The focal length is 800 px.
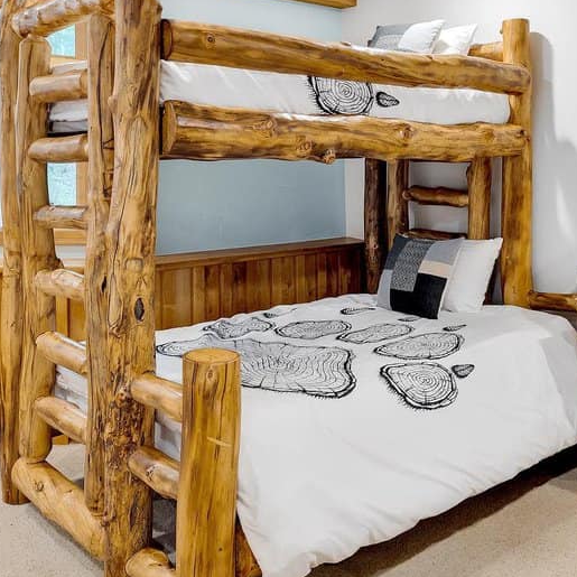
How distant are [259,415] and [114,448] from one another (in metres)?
0.44

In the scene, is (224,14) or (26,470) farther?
(224,14)

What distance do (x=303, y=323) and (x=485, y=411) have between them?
0.93 m

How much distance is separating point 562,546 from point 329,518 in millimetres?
934

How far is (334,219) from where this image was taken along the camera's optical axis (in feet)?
16.1

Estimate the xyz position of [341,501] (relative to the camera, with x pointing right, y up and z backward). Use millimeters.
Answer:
(153, -616, -2284)

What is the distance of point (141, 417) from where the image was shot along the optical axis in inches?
91.8

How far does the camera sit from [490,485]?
2.75 meters

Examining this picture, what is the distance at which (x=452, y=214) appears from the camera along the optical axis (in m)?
4.20

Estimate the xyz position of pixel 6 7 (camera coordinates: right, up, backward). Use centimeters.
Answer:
(-100, 100, -290)

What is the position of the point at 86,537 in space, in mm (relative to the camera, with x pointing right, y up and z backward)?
(-630, -779, -2488)

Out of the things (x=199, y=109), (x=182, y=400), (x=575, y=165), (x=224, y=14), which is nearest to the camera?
(x=182, y=400)

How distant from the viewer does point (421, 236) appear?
409 cm

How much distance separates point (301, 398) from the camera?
7.74 ft

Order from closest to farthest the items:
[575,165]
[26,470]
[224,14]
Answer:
[26,470]
[575,165]
[224,14]

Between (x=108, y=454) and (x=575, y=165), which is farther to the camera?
(x=575, y=165)

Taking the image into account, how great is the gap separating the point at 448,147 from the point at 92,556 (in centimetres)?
206

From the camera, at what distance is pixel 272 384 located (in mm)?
2463

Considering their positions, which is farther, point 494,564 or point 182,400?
point 494,564

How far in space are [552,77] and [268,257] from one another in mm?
1650

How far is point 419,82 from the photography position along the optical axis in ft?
10.0

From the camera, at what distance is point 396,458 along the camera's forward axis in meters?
2.46

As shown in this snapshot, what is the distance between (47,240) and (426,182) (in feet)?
6.99
